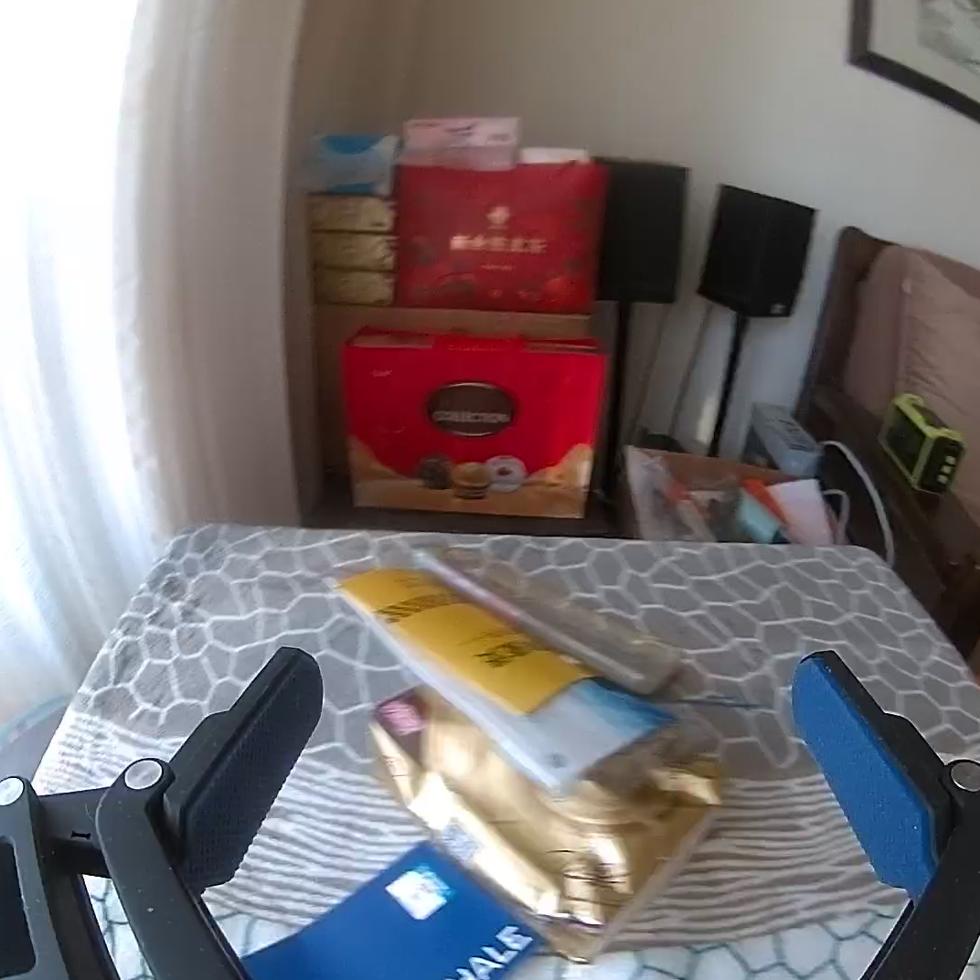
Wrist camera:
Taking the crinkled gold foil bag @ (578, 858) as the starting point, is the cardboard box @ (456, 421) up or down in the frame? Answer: up
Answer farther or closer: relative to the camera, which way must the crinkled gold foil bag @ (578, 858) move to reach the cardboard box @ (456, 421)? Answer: farther
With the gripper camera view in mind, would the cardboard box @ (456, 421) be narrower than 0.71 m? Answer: yes
